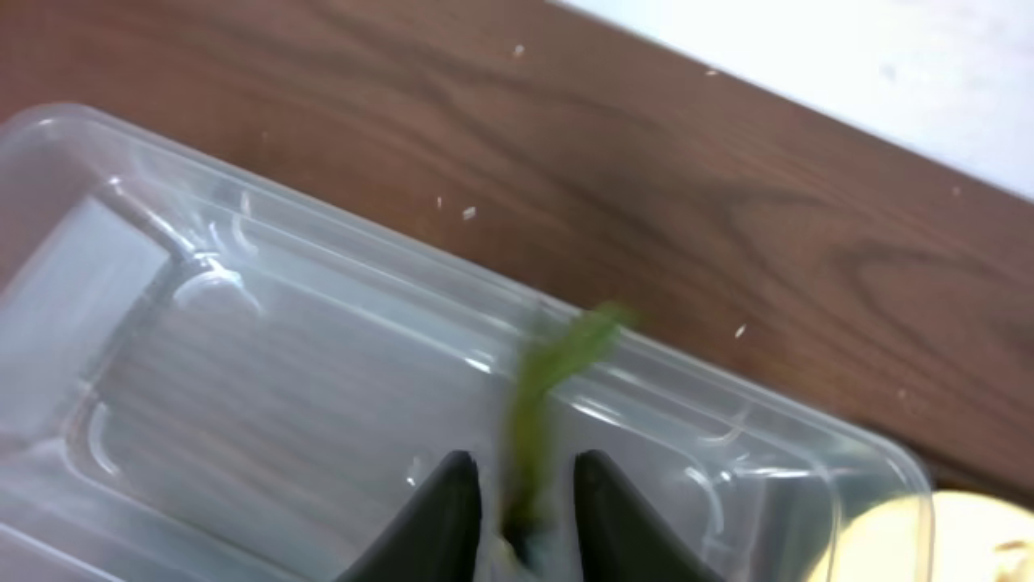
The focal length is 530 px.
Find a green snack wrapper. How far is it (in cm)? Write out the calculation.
Position in the image: (553, 380)
Edge pixels: (500, 531), (584, 310)
Size in the image = sqrt((584 - 500)^2 + (531 - 310)^2) = 236 px
Real size ≈ 11.5 cm
Distance = focal length * real size / size in the image = 530 * 11.5 / 236 = 25.8 cm
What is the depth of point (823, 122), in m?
0.34
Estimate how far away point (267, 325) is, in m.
0.26
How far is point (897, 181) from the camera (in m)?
0.33
